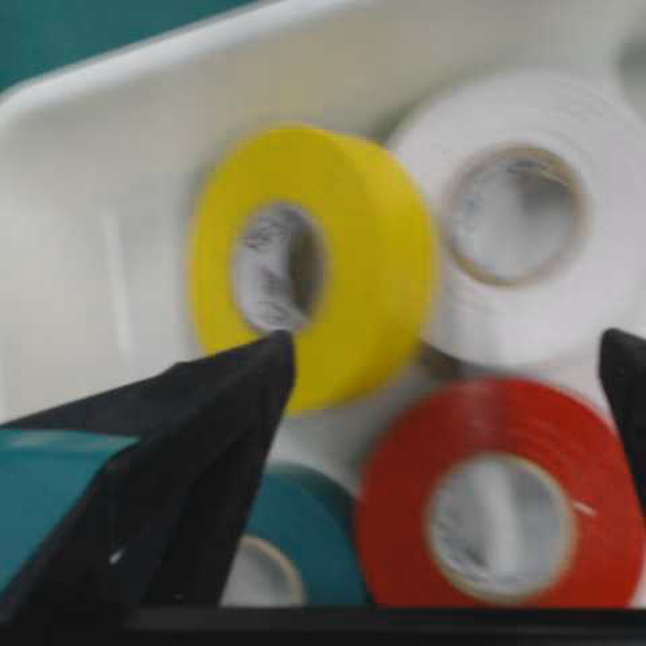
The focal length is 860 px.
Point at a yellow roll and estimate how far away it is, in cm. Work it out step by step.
Location: (351, 256)
Edge pixels: (311, 128), (311, 409)
Size in the image = 409 - 128 = 281 px
Real size ~ 6.4 cm
Depth = focal length * real size / size in the image = 860 * 6.4 / 281 = 19.6 cm
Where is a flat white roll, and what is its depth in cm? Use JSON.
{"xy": [567, 256], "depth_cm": 19.6}
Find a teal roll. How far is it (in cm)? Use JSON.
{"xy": [303, 537], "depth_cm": 21.6}
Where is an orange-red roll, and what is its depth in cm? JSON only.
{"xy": [506, 506], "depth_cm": 22.0}
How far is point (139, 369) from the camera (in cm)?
25.2
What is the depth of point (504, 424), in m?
0.202
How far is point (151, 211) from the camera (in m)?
0.255
